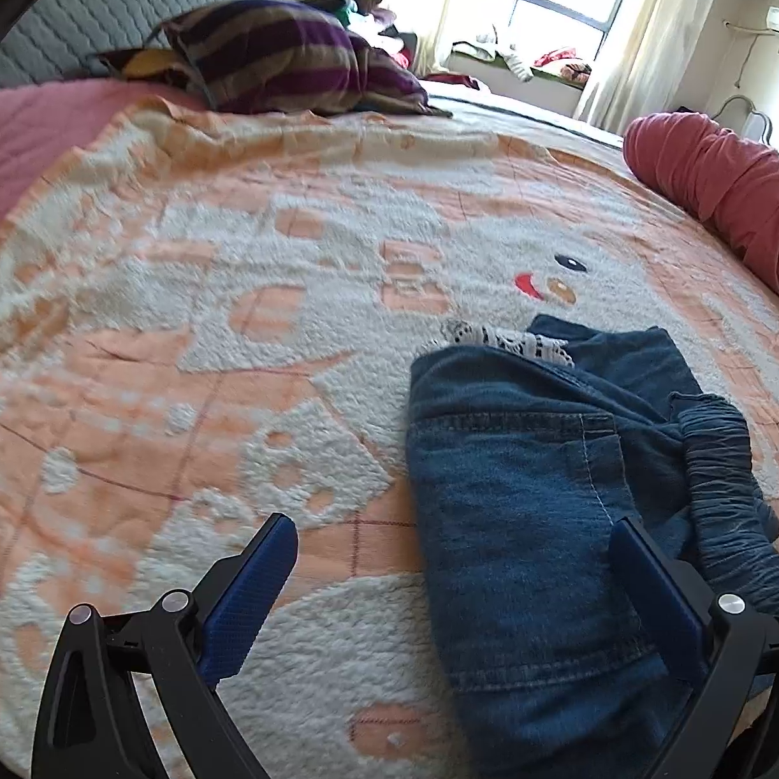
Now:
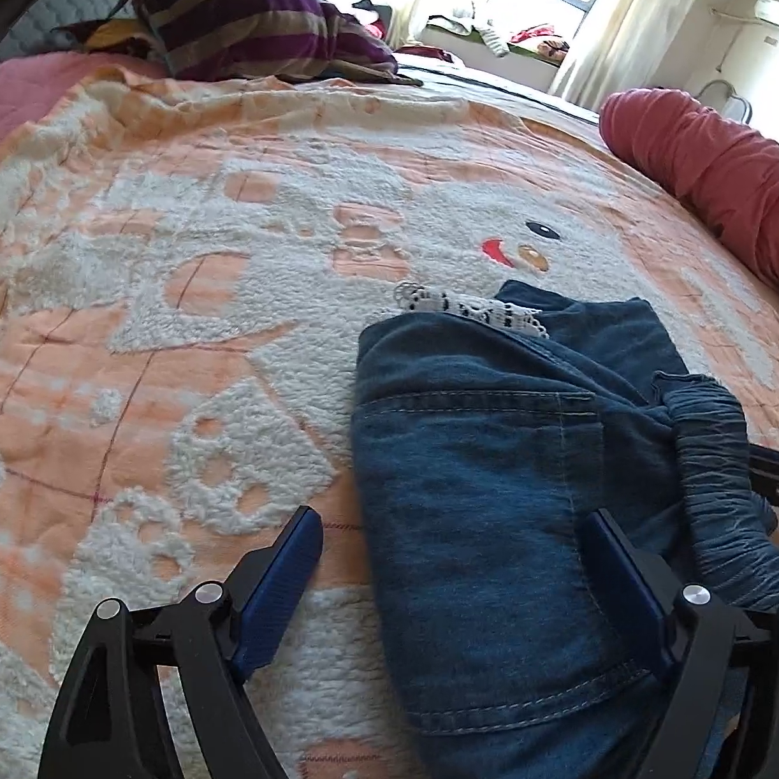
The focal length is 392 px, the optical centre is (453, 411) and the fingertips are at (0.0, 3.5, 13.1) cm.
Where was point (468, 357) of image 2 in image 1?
[505, 384]
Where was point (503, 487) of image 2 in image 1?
[535, 488]
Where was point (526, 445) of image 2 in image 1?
[554, 457]
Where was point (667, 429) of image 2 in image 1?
[677, 443]
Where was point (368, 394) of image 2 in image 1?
[421, 414]
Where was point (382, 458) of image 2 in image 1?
[433, 467]
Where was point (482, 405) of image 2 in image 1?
[518, 424]
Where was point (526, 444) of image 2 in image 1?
[555, 456]
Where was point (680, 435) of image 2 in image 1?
[689, 449]
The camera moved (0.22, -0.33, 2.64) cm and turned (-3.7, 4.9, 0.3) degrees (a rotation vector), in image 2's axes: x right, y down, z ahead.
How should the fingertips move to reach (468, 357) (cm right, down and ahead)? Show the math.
In image 1: (505, 384)
Lens distortion: small
Without the rotation = (505, 384) rotated by (3.7, -4.9, -0.3) degrees = (471, 359)
Shift in x = 471 - 468 = 3 px, too small to triangulate
Estimated depth ≈ 13.7 cm
Right of the camera = (x - centre x) × depth / focal length = (468 - 453) × 13.7 / 392 = 0.5 cm
Down from the camera = (y - centre y) × depth / focal length = (357 - 411) × 13.7 / 392 = -1.9 cm
From the fingertips = (right, down, depth) - fingertips = (0.5, -1.9, 13.7) - (0.0, 3.5, 13.1) = (0.5, -5.4, 0.6) cm
Would closing now pinch that exact spot? no
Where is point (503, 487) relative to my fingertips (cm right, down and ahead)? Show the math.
In image 1: (535, 488)
Lens distortion: small
Without the rotation = (535, 488) rotated by (3.7, -4.9, -0.3) degrees = (500, 461)
Shift in y = 461 - 487 = -26 px
Pixels from centre = 461 - 411 = 50 px
Depth = (focal length × move down - pixels from centre × move ahead) / shift = (392 × (-0.33) - 50 × 2.64) / (-26) = (-129.36 - 132) / (-26) = -261.36 / (-26) = 10.1 cm
Right of the camera = (x - centre x) × depth / focal length = (503 - 453) × 10.1 / 392 = 1.3 cm
Down from the camera = (y - centre y) × depth / focal length = (487 - 411) × 10.1 / 392 = 2.0 cm
From the fingertips = (right, down, depth) - fingertips = (1.3, 2.0, 10.1) - (0.0, 3.5, 13.1) = (1.3, -1.5, -3.0) cm
Would closing now pinch that exact spot? no
